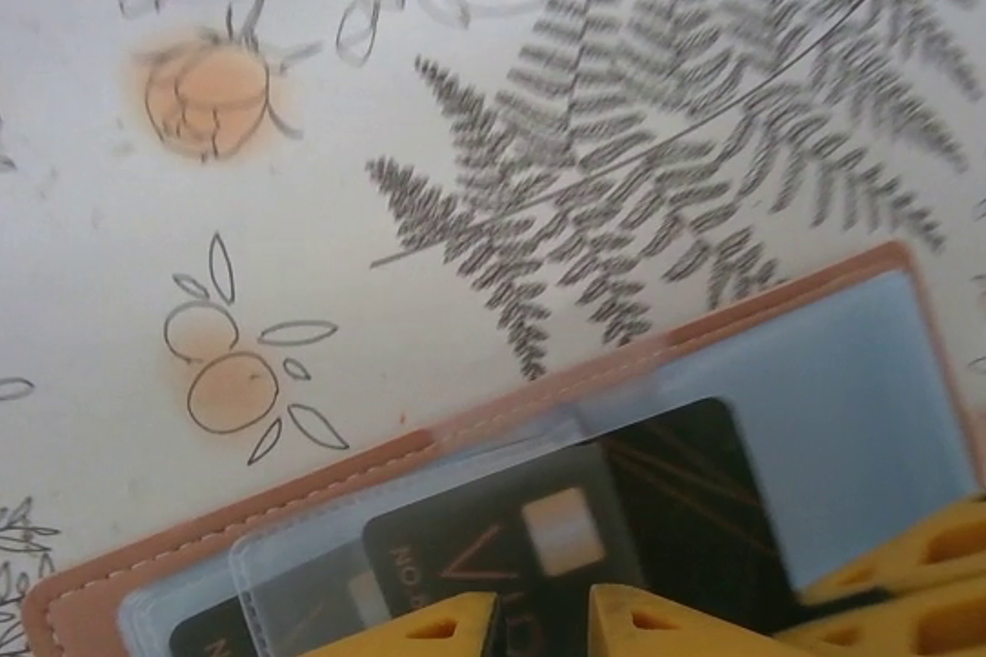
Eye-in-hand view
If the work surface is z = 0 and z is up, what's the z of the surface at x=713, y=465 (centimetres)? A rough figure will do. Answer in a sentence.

It's 3 cm up.

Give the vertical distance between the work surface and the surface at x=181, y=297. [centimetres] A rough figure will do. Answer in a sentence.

It's 0 cm up.

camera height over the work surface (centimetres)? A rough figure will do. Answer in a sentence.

It's 11 cm up.

